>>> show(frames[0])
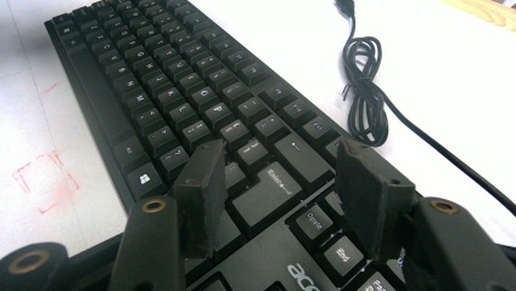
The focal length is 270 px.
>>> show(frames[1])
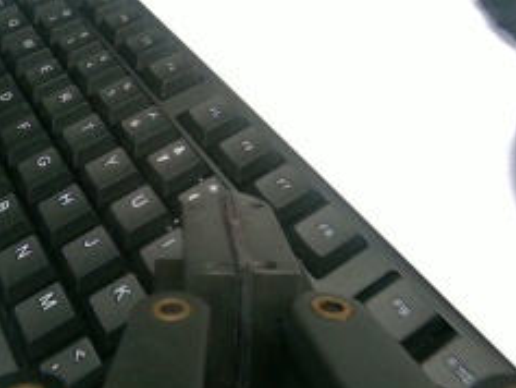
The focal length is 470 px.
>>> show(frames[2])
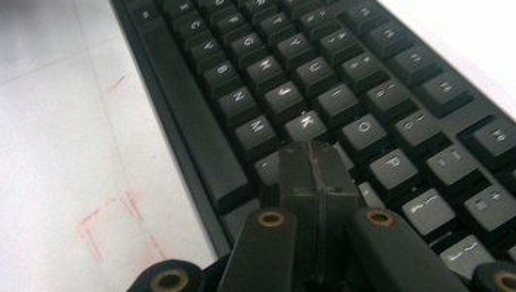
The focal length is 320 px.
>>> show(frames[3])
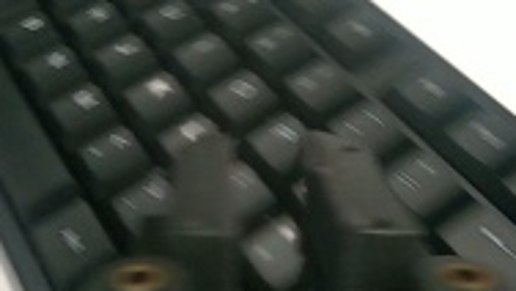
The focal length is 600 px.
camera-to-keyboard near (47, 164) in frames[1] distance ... 14.9 centimeters
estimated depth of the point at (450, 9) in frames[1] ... 24.2 centimeters
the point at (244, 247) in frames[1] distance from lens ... 8.2 centimeters
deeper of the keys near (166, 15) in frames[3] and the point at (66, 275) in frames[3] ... the keys near (166, 15) in frames[3]
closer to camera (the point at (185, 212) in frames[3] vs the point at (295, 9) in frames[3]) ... the point at (185, 212) in frames[3]
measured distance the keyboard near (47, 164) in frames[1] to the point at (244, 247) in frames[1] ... 9.7 centimeters
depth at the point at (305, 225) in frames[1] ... 14.0 centimeters
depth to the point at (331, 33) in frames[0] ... 25.7 centimeters
